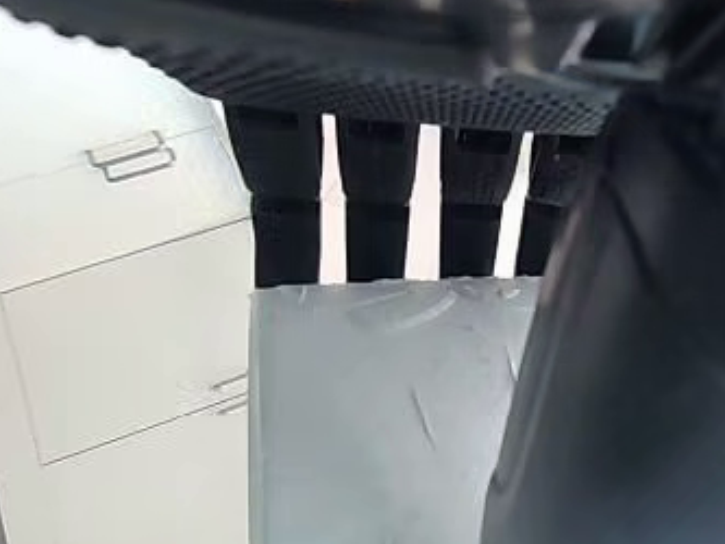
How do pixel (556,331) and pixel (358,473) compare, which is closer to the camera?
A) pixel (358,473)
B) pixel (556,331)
B) pixel (556,331)
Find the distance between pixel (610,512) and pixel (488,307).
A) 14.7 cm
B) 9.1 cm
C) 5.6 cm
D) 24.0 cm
C) 5.6 cm
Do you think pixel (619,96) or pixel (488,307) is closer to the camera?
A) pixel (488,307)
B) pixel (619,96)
B) pixel (619,96)
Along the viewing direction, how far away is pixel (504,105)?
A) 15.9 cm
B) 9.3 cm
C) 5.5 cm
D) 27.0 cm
B) 9.3 cm
